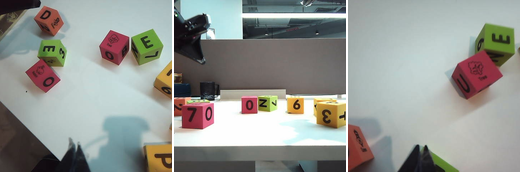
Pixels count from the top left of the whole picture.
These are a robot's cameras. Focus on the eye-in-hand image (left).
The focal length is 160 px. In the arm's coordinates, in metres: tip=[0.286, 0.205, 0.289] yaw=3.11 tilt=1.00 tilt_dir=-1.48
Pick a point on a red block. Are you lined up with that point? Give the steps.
Red block: at (43, 75)
Spot straight below the gripper: (112, 159)
Gap right in the image ≈ -0.149 m
Gap up in the image ≈ 0.173 m
Image right, in the arm's axes = (cos(yaw), sin(yaw)) = (cos(3.11), sin(3.11)) = (-1.000, 0.032)
Image up, in the arm's axes = (-sin(yaw), cos(yaw)) = (-0.032, -1.000)
Move = gap right × image right + gap up × image up = -0.149 × (-1.000, 0.032) + 0.173 × (-0.032, -1.000) = (0.143, -0.178) m
New position = tip + move = (0.286, 0.205) + (0.143, -0.178) = (0.429, 0.027) m
Length of the move = √(0.143² + (-0.178)²) = 0.228 m
Lined up (within 0.02 m)? 0.228 ≥ 0.02, so no
